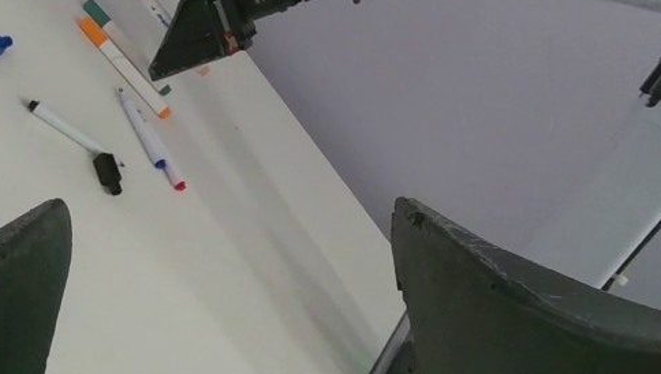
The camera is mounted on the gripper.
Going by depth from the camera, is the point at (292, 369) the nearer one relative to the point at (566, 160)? Yep
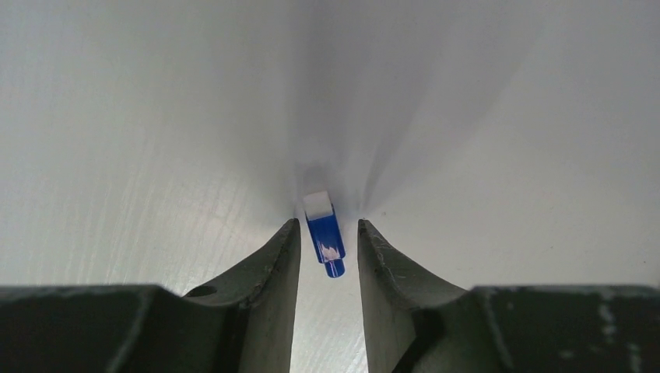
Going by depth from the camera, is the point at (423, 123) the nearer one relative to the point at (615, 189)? Yep
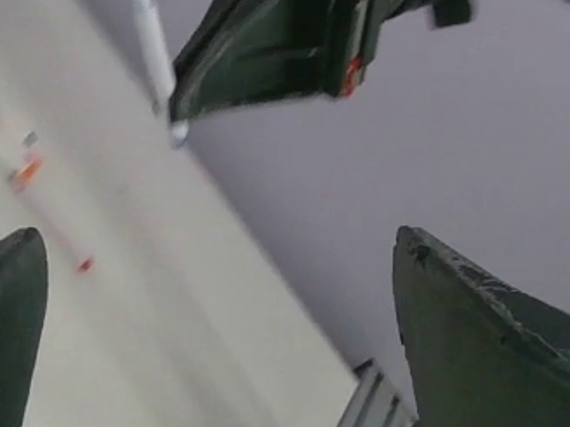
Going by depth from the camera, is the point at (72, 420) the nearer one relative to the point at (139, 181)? Yep
